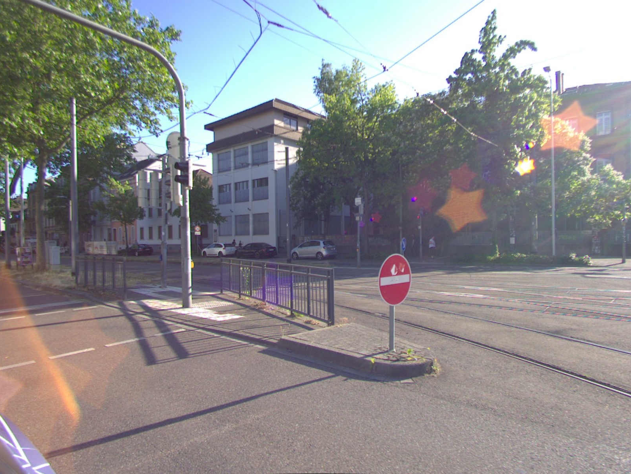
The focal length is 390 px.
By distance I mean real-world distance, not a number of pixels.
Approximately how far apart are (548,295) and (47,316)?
1142 cm

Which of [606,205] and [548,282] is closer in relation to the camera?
[548,282]

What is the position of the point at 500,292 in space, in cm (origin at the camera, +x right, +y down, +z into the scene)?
(502, 146, 1061)

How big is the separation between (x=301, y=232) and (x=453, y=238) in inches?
757

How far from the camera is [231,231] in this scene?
45.8m

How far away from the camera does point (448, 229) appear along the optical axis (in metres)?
29.1

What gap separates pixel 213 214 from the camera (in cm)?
4449

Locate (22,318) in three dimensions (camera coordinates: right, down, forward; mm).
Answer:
(-5838, 1575, 7928)

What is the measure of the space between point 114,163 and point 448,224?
99.8ft

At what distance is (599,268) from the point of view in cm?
1754

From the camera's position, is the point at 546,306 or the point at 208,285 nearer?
the point at 546,306

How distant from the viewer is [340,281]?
46.9 ft

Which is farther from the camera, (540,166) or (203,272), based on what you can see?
(540,166)

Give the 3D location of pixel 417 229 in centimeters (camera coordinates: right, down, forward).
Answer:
(793, -54, 3035)

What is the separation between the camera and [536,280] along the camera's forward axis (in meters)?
13.0

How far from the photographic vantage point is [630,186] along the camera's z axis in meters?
25.1

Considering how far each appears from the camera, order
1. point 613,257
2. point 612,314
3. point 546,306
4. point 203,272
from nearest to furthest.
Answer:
point 612,314 → point 546,306 → point 203,272 → point 613,257

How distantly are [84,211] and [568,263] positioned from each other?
234ft

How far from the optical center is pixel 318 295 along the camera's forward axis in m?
10.5

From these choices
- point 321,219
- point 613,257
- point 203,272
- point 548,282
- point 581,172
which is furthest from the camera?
point 321,219

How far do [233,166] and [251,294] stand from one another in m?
37.3

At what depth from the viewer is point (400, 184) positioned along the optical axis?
1222 inches

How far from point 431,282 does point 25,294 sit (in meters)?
12.6
